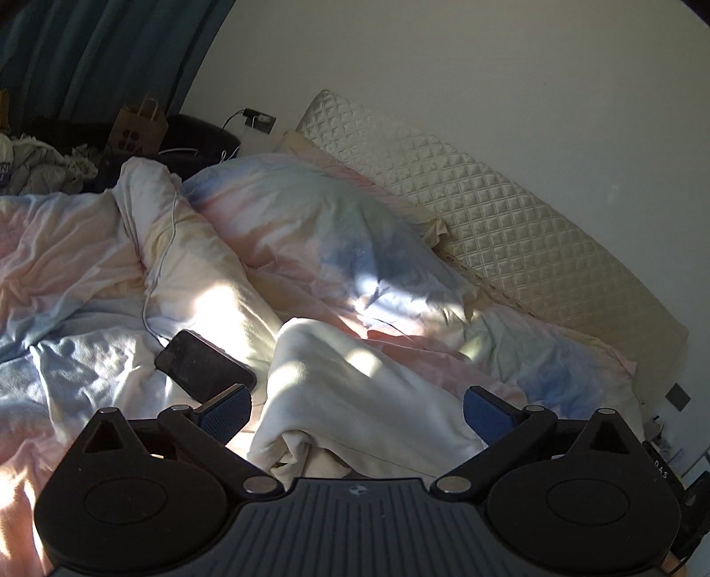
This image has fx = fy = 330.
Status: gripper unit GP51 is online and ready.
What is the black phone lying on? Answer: The pastel bedding
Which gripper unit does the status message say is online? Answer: The status message says gripper unit GP51 is online.
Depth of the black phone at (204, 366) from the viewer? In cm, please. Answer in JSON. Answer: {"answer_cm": 41.0}
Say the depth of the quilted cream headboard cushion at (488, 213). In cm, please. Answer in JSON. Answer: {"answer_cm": 103.8}
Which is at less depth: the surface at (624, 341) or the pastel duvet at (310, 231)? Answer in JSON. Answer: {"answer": "pastel duvet at (310, 231)"}
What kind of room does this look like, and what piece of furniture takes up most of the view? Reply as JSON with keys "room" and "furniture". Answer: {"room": "bedroom", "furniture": "bed"}
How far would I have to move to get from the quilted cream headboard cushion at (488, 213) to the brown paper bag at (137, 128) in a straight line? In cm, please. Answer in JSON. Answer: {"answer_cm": 158.4}
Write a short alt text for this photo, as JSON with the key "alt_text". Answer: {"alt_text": "A robot gripper in front of an unmade bed with pastel bedding and patches of sunlight"}
